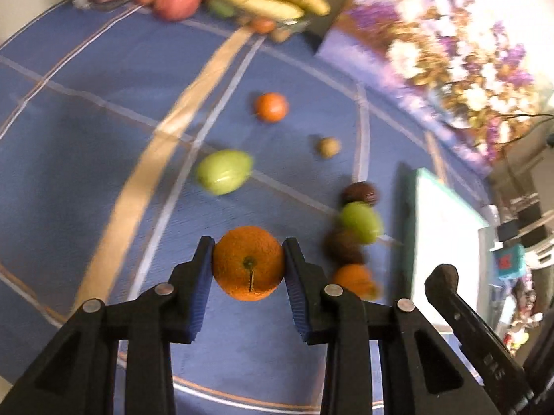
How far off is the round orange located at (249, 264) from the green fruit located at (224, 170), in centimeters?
11.8 cm
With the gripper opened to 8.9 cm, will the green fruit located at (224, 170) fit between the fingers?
yes
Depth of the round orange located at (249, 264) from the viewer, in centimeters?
10.0 cm
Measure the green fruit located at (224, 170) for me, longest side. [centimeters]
5.4 cm
